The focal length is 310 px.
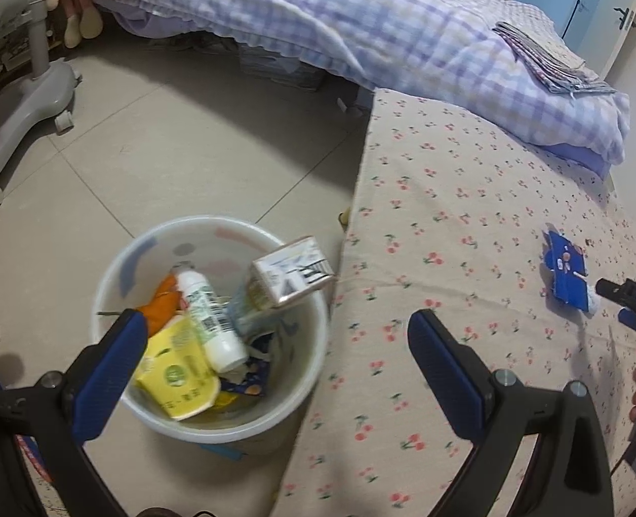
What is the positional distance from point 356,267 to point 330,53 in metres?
0.46

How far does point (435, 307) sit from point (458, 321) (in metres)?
0.02

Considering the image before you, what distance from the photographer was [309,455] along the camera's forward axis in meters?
0.19

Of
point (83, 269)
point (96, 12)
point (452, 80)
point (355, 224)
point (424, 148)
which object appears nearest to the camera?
point (355, 224)

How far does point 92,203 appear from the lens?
22.14 inches

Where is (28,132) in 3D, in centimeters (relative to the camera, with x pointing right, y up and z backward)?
(-91.9, 38.3, -60.8)

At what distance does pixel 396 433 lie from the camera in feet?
0.64

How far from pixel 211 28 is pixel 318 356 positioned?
794 mm

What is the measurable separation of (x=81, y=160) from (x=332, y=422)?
825 millimetres

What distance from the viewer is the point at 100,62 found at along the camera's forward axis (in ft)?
2.70

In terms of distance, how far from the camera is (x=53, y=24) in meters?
0.67

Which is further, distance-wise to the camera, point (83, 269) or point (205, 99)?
point (205, 99)

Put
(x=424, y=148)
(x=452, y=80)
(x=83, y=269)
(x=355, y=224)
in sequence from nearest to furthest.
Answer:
1. (x=355, y=224)
2. (x=424, y=148)
3. (x=452, y=80)
4. (x=83, y=269)

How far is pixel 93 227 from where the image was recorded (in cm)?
53.8

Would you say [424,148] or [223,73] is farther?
[223,73]

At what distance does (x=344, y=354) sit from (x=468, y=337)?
0.352ft

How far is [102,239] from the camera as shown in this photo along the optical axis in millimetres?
532

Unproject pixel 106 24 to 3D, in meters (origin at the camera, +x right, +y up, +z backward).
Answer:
(-0.907, 1.023, -0.835)

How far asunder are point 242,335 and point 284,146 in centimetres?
58.2

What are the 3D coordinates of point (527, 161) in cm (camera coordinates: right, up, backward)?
(32.4, 13.4, -37.9)

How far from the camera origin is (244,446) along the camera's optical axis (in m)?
0.33

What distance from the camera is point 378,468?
182 mm

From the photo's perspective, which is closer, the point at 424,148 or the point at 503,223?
the point at 503,223
